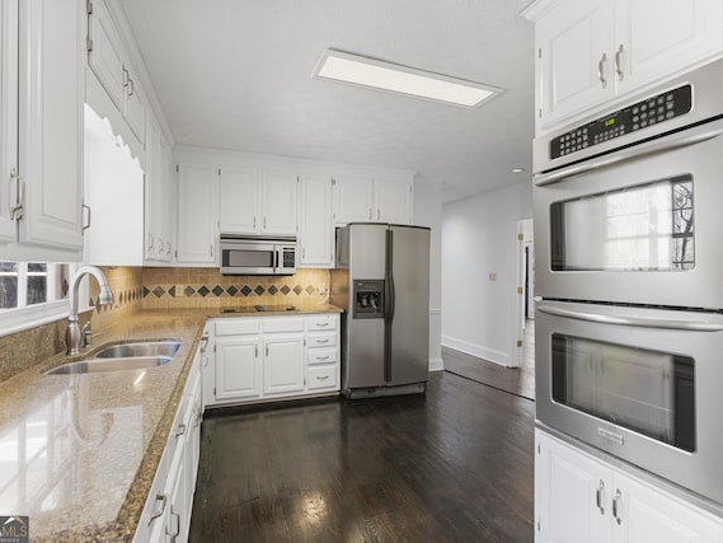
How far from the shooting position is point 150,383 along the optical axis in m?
1.39

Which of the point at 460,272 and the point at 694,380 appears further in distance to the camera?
the point at 460,272

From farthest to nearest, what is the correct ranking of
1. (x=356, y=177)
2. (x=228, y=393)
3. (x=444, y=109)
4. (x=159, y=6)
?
1. (x=356, y=177)
2. (x=228, y=393)
3. (x=444, y=109)
4. (x=159, y=6)

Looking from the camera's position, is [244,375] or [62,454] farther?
[244,375]

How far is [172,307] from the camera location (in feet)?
13.0

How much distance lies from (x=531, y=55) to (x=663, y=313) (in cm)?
162

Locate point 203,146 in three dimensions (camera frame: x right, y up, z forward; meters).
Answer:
(-1.57, 1.24, 3.76)

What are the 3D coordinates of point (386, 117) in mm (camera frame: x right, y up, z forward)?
(194, 1197, 2975)

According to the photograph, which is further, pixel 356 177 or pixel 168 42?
pixel 356 177

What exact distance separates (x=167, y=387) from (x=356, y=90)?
6.86 feet

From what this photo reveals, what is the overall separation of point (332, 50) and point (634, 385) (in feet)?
6.70

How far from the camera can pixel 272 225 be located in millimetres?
4079

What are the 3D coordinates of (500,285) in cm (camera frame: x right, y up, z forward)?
(193, -19, 538)

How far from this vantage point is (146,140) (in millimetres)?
2449

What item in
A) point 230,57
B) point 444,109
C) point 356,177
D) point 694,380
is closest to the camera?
point 694,380

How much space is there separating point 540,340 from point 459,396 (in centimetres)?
276

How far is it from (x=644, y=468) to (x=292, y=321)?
10.2ft

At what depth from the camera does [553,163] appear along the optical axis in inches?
60.5

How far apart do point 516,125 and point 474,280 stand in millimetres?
3125

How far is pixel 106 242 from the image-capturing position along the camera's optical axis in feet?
8.08

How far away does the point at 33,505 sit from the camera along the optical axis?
26.6 inches

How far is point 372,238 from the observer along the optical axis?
401 centimetres

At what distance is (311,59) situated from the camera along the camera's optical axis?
2.15 meters
